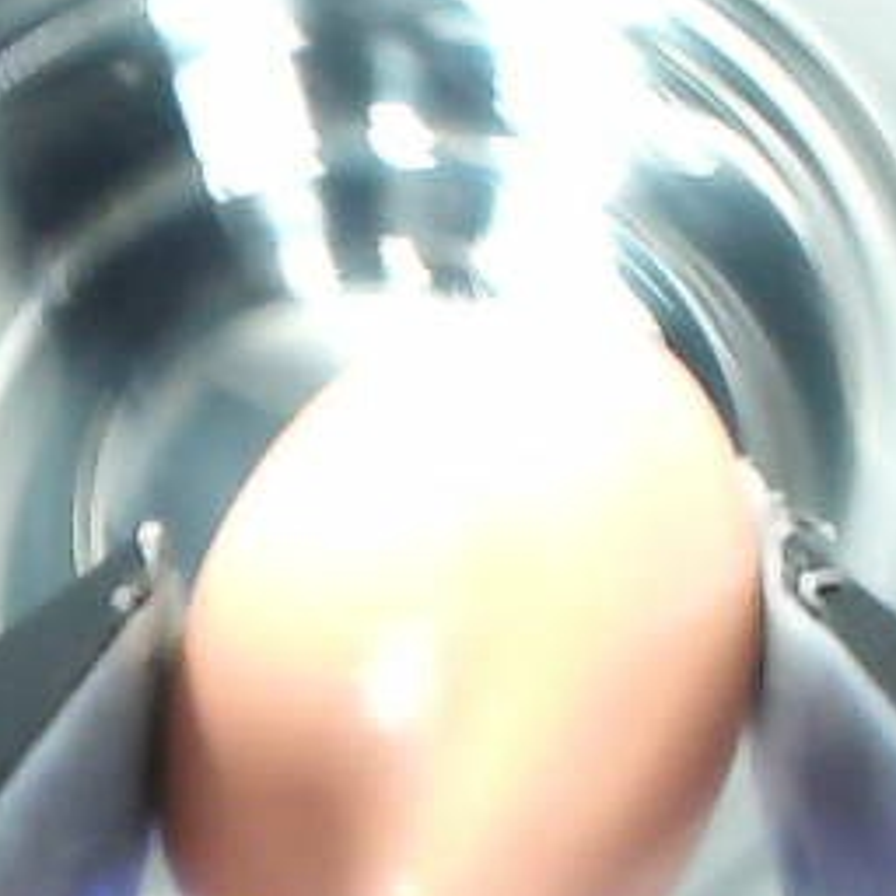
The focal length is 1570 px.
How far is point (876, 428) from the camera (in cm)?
29.8
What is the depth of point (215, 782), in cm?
11.0
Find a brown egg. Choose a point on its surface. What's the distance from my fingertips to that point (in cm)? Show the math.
Where the fingertips would meet: pixel (460, 568), depth ≈ 13.4 cm
Brown egg: pixel (470, 663), depth ≈ 10.4 cm
Forward = object depth - fingertip depth = 10.4 - 13.4 = -3.0 cm
Right of the fingertips ≈ 0.1 cm
Down from the fingertips ≈ 0.1 cm
Straight-line distance = √(forward² + right² + down²) = √((-3.0)² + 0.1² + 0.1²) = 3.0 cm
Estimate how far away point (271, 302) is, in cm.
39.4
